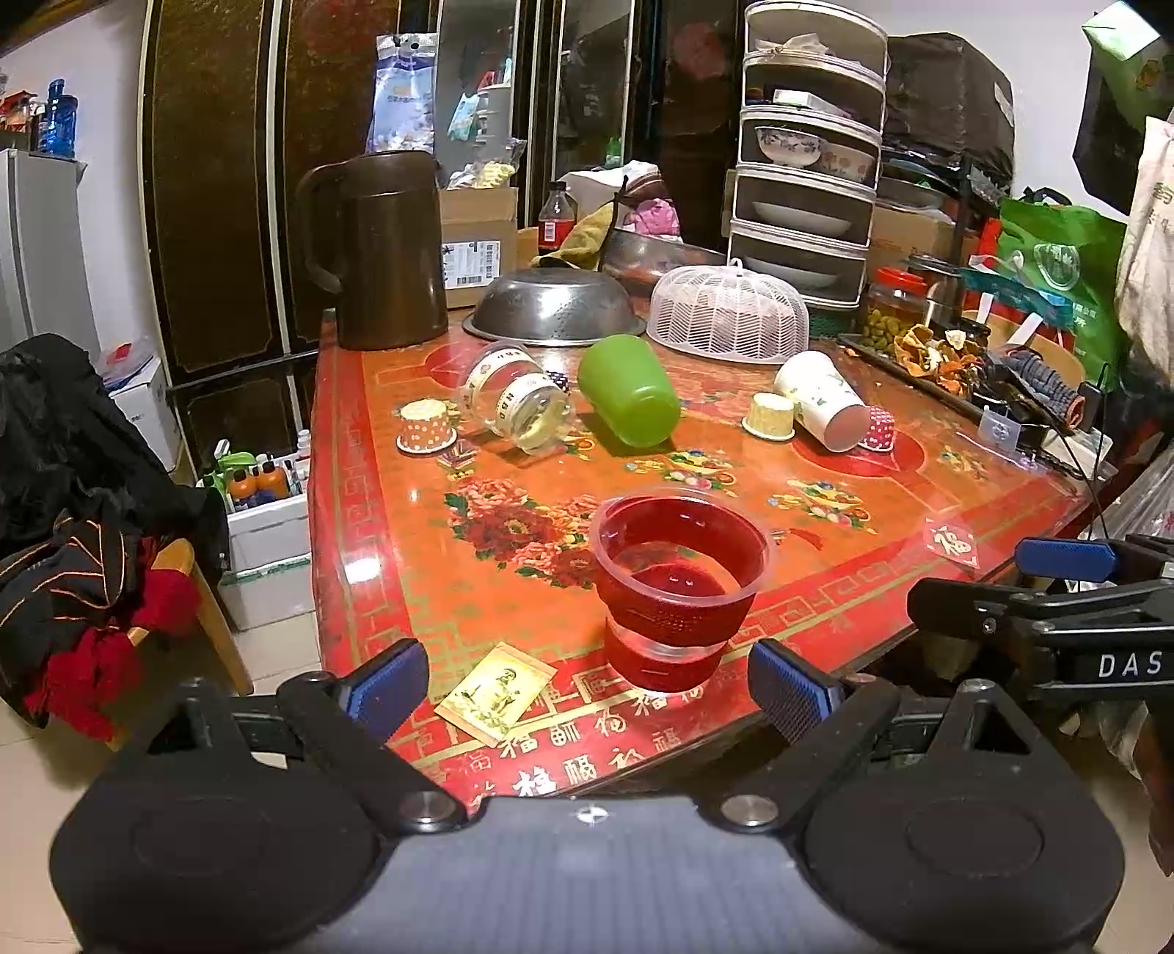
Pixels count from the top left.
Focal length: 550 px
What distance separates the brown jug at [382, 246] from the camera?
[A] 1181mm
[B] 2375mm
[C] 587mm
[C] 587mm
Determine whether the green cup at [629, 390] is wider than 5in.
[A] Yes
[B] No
[B] No
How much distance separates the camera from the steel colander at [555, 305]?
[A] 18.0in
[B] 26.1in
[B] 26.1in
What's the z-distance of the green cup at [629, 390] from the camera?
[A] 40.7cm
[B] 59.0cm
[A] 40.7cm
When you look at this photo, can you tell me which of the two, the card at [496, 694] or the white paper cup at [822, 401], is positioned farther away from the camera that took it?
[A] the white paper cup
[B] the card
[A] the white paper cup
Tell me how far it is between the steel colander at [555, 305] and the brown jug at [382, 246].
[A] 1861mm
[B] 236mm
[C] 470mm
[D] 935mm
[B] 236mm
